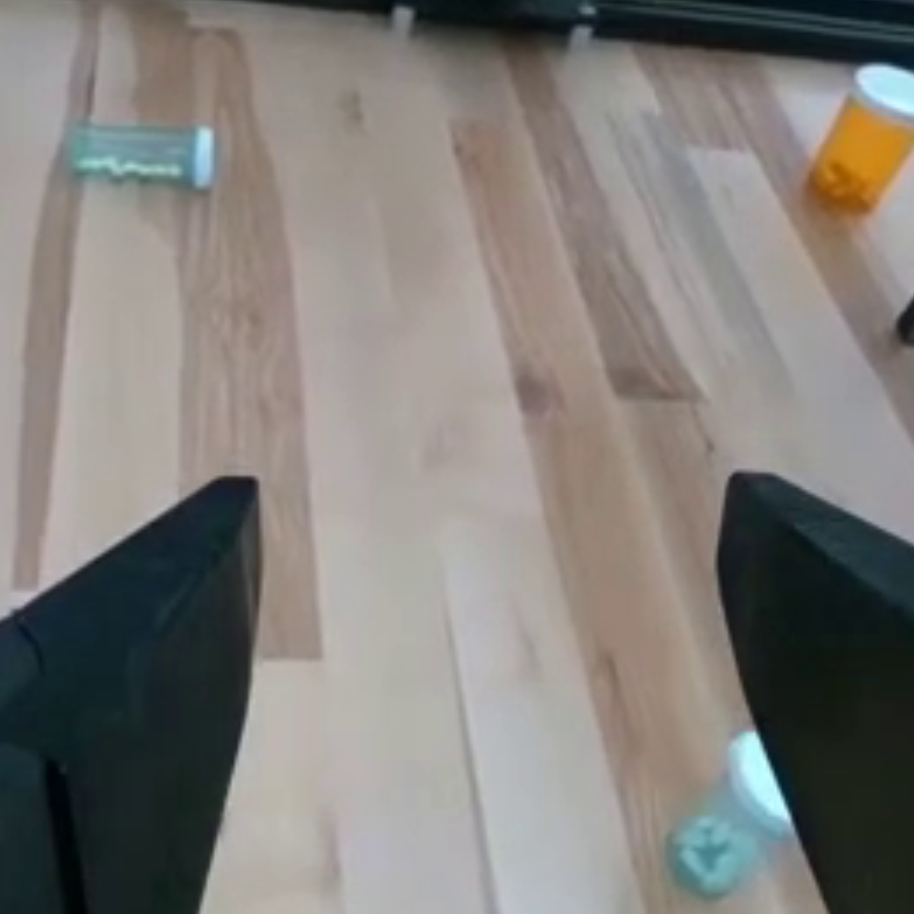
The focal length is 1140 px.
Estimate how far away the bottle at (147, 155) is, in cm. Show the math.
Physical size ~ 6.7 cm
Edge pixels: (67, 153), (214, 158)
Apparent size = sqrt((214 - 67)**2 + (158 - 153)**2) = 147 px
Distance = focal length * physical size / apparent size = 1140 * 6.7 / 147 = 52.0 cm
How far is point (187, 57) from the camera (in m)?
0.59
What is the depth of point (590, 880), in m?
0.33
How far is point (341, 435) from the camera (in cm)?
42.9
